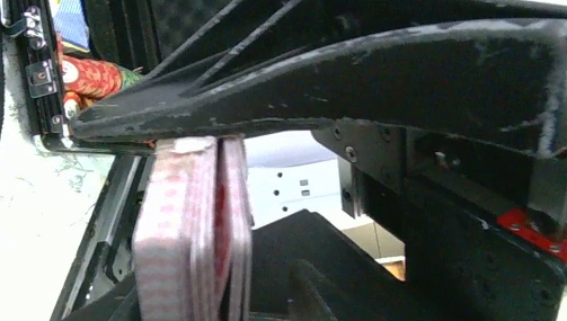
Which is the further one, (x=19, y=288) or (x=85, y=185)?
(x=85, y=185)

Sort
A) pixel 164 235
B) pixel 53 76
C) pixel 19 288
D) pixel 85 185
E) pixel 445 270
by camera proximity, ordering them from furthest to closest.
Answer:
pixel 85 185 → pixel 53 76 → pixel 19 288 → pixel 445 270 → pixel 164 235

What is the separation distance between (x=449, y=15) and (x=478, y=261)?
6.2cm

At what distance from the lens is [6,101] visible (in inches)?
15.40

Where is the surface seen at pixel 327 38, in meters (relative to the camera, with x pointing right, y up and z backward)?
(0.012, 0.035, -0.146)

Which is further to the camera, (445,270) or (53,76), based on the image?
(53,76)

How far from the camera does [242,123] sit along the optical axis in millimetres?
129

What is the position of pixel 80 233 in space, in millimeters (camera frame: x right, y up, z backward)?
(-200, -72, -455)

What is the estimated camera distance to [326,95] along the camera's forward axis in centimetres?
11.8

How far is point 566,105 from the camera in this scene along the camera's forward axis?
9.6 centimetres

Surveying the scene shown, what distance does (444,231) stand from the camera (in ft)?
0.449

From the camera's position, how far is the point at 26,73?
39.9cm

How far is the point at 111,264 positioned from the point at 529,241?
44.3 centimetres

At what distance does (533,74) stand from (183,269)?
77 mm

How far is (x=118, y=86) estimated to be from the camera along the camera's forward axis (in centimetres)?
50.1

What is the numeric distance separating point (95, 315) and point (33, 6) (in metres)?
0.391

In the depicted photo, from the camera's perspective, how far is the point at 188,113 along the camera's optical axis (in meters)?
0.129

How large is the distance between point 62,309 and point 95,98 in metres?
0.206

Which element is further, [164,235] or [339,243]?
[339,243]

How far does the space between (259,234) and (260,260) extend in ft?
0.044

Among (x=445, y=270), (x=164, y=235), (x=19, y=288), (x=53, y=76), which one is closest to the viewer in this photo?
(x=164, y=235)

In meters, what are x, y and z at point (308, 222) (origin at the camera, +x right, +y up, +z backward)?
(0.008, -0.022, -0.169)

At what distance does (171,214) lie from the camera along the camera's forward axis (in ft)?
0.331
